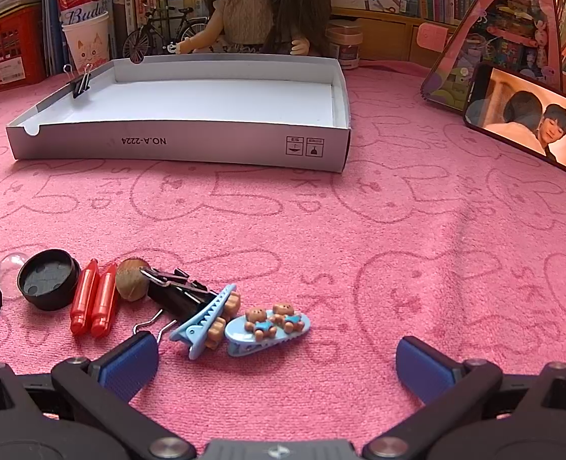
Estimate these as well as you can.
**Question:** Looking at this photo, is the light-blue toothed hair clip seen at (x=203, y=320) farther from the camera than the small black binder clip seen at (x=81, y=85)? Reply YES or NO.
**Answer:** NO

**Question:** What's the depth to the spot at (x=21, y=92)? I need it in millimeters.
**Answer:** 492 mm

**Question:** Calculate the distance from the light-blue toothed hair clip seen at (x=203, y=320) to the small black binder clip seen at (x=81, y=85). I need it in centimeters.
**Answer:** 36.8 cm

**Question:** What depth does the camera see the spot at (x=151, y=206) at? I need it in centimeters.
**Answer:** 23.4 cm

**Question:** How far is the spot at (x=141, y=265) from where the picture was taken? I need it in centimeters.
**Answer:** 17.1 cm

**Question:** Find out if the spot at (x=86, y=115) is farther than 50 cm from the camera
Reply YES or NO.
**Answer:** NO

